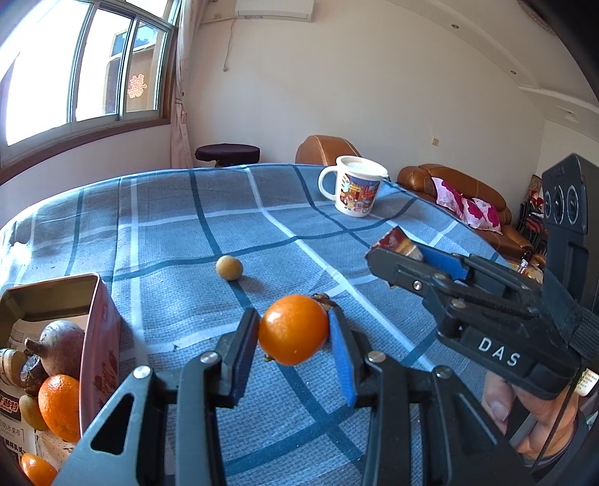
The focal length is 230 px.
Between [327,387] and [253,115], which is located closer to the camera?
[327,387]

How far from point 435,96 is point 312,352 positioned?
3.062m

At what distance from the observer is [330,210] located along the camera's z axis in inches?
16.91

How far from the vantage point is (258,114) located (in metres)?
2.035

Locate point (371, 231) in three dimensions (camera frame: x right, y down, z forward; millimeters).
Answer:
(136, -43, 381)

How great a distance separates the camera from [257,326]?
11.0cm

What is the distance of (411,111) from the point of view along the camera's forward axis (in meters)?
1.958

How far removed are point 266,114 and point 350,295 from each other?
2.381m

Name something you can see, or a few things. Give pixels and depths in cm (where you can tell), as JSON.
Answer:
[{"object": "blue checked tablecloth", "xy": [179, 232], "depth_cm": 28.9}, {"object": "small tan round fruit", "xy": [229, 267], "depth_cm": 22.1}, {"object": "white printed mug", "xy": [355, 187], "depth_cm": 38.4}, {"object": "pink tin box", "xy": [95, 337]}]

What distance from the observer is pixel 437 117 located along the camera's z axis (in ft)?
6.427

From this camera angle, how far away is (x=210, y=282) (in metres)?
0.223

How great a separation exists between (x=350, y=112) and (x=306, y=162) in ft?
3.491

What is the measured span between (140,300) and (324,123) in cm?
243.9

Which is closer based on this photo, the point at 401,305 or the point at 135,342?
the point at 135,342

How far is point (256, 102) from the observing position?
1.964m

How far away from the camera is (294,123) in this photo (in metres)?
2.104

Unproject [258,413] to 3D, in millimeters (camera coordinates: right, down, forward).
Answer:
(-22, 104, 124)

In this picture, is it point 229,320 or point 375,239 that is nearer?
point 229,320
